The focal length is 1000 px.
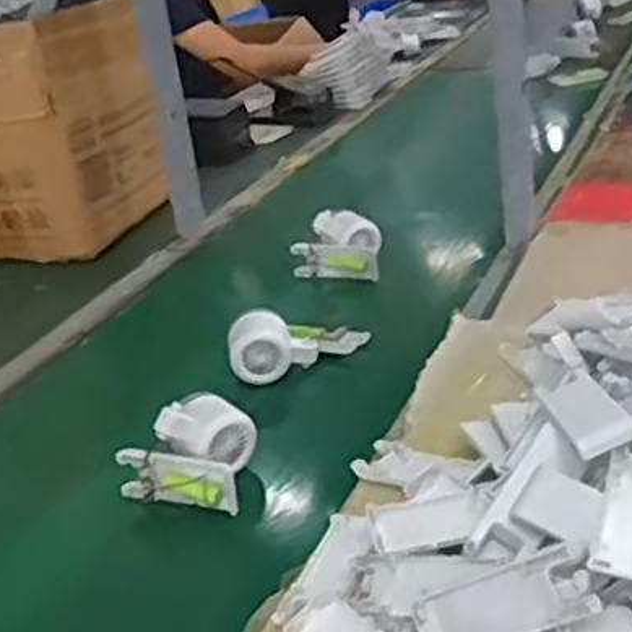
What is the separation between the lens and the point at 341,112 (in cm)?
174.9

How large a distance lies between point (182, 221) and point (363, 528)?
2.312 feet

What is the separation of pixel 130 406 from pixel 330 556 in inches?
28.98

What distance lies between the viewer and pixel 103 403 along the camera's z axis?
4.382 feet

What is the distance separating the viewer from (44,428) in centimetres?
129.2

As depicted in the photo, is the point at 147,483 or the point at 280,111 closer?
the point at 147,483

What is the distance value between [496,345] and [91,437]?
632mm

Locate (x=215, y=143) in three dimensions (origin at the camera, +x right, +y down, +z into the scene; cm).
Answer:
(-15.0, -25.7, 148.0)

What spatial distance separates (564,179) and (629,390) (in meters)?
0.646

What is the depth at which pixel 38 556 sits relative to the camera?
126.4cm

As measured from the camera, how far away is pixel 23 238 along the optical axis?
50.37 inches

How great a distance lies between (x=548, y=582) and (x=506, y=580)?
0.029 meters

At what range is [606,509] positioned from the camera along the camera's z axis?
594 mm

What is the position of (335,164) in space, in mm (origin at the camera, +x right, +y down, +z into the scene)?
(37, -287, 1882)

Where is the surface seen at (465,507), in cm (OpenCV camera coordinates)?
(10.0, 12.7, 67.7)

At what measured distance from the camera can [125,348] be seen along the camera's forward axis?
1.355m

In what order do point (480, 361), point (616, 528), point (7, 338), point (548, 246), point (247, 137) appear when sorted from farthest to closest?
point (247, 137)
point (7, 338)
point (548, 246)
point (480, 361)
point (616, 528)

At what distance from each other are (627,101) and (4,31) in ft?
3.229

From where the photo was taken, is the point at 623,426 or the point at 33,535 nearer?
the point at 623,426

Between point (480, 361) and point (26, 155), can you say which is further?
point (26, 155)

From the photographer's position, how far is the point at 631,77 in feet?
5.724

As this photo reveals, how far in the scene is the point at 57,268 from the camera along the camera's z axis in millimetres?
1299

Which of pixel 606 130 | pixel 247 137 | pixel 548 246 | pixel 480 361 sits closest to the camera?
pixel 480 361
